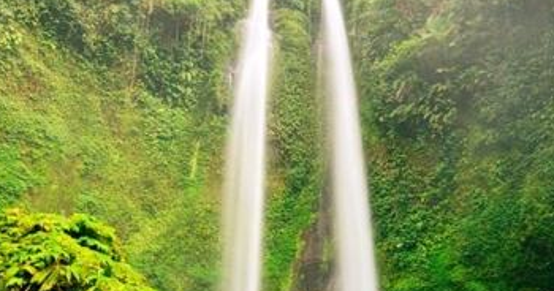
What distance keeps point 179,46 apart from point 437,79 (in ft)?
32.2

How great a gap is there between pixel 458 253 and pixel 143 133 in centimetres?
1062

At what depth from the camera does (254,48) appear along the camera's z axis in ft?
76.7

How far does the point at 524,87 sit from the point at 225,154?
10.2 metres

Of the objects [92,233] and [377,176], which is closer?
[92,233]

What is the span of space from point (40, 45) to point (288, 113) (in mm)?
8969

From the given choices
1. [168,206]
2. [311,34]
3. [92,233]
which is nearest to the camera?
[92,233]

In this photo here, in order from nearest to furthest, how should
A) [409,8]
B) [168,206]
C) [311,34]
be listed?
[168,206] < [409,8] < [311,34]

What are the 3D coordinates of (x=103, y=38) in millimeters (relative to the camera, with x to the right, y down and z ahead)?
(-5796, -3554, 18530)

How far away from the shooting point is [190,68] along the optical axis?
20.8m

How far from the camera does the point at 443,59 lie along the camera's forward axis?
17244 mm

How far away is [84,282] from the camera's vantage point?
8.06 feet

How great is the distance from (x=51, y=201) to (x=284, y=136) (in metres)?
9.12

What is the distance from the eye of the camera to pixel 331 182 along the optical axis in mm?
18362

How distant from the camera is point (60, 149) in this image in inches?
579

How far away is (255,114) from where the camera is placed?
20908mm

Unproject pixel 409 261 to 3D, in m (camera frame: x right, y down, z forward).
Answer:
(3.70, 3.25, 14.47)

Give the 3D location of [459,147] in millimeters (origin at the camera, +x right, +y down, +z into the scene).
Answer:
(5513, 79, 15744)

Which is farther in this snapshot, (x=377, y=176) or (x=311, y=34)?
(x=311, y=34)

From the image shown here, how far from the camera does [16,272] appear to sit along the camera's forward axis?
245 cm

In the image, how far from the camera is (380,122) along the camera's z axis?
1877 cm

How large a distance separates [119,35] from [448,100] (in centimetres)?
1135
